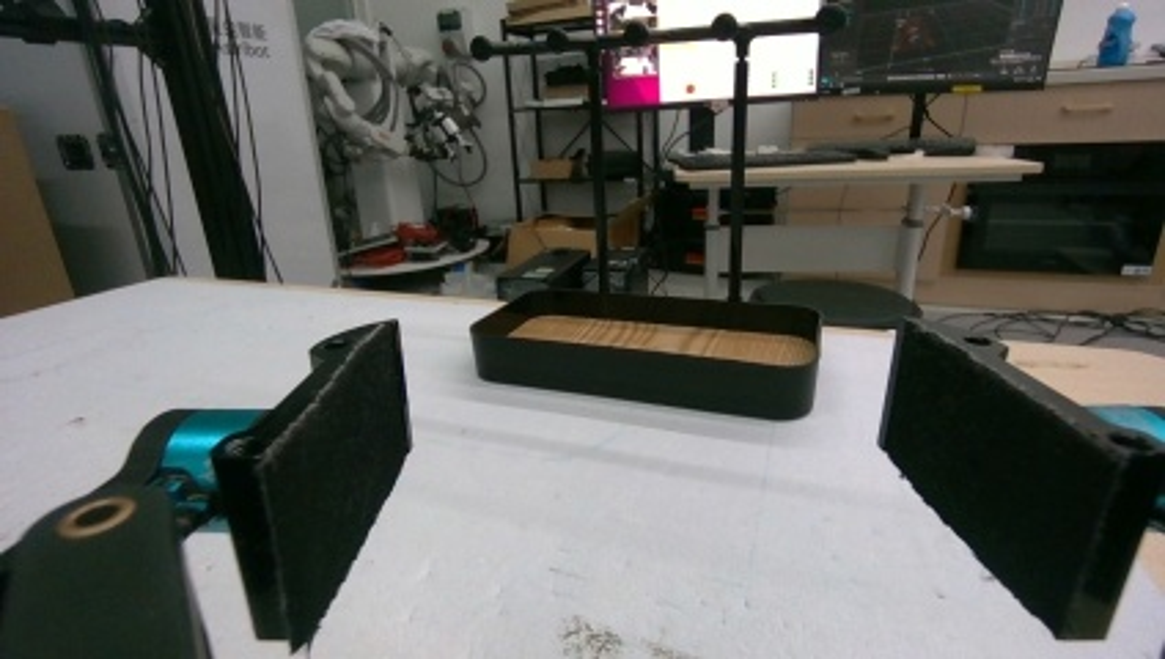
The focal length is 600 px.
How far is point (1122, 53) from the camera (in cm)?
199.1
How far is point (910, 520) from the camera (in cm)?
22.0
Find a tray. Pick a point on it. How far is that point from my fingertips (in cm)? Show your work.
Where the fingertips would meet: at (628, 363), depth ≈ 11.2 cm
Tray: at (685, 358), depth ≈ 30.1 cm
Ahead = object depth - fingertip depth = 30.1 - 11.2 = 18.9 cm
Right of the fingertips ≈ 4.3 cm
Down from the fingertips ≈ 0.8 cm
Total distance = √(ahead² + right² + down²) = √(18.9² + 4.3² + 0.8²) = 19.4 cm
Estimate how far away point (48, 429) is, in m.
0.326
